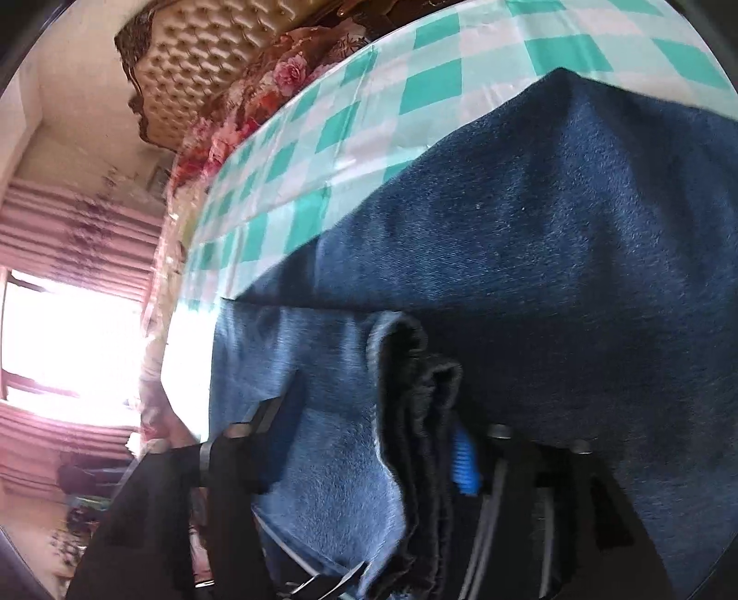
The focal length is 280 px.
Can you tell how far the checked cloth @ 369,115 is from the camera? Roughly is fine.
21 cm
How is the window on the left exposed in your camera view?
Overexposed, almost pure white
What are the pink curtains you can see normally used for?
Covering a window to block light
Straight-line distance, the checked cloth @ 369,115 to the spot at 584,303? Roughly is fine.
23 cm
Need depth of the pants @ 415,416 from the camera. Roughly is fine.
9 cm
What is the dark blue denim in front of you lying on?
A green and white checked cloth
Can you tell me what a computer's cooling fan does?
It moves air over hot parts to keep them from overheating.
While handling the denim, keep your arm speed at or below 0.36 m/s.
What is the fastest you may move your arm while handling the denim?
You may move your arm at up to 0.36 m/s.
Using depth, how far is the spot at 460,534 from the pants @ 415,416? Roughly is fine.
5 cm
